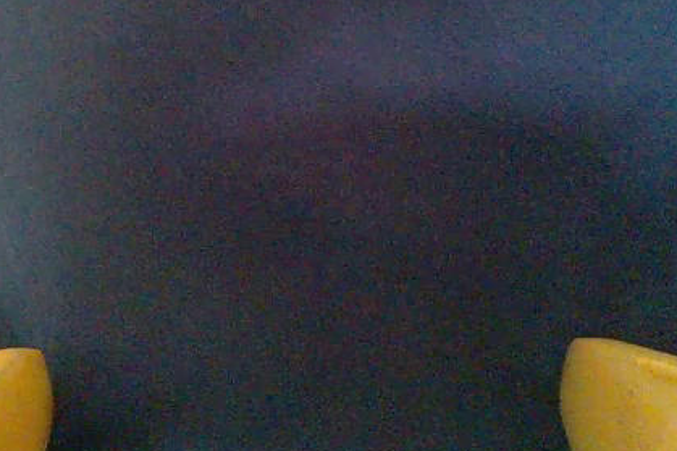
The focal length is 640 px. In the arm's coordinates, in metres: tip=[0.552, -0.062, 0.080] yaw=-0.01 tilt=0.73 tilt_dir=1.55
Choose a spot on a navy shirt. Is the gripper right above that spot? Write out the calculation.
Navy shirt: at (307, 73)
Going straight down, the gripper lands at: (303, 374)
Gap right in the image ≈ 0.002 m
Gap up in the image ≈ 0.048 m
Image right, in the arm's axes = (cos(yaw), sin(yaw)) = (cos(-0.01), sin(-0.01)) = (1.000, -0.010)
Image up, in the arm's axes = (-sin(yaw), cos(yaw)) = (0.010, 1.000)
Move = gap right × image right + gap up × image up = 0.002 × (1.000, -0.010) + 0.048 × (0.010, 1.000) = (0.002, 0.048) m
Goal = tip + move = (0.552, -0.062) + (0.002, 0.048) = (0.554, -0.014) m
Length of the move = √(0.002² + 0.048²) = 0.048 m
Lined up (within 0.02 m)? 0.048 ≥ 0.02, so no
